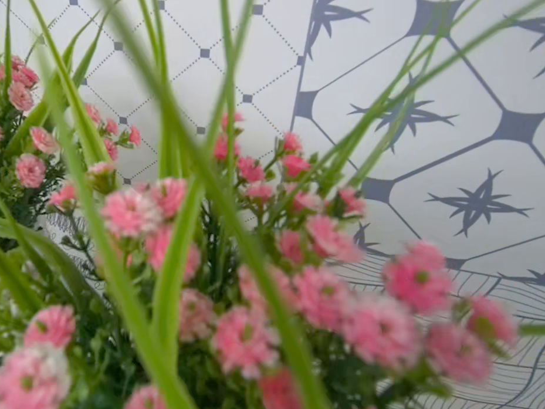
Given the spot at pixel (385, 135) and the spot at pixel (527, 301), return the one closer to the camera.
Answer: spot at pixel (385, 135)
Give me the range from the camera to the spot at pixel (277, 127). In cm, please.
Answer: 31.8
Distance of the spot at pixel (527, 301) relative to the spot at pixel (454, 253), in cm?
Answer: 7.2
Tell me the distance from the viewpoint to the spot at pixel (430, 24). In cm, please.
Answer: 28.1
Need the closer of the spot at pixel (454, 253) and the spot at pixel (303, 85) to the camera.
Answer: spot at pixel (303, 85)
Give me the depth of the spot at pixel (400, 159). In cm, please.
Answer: 32.6
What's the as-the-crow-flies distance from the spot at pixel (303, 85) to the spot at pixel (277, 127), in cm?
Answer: 3.3
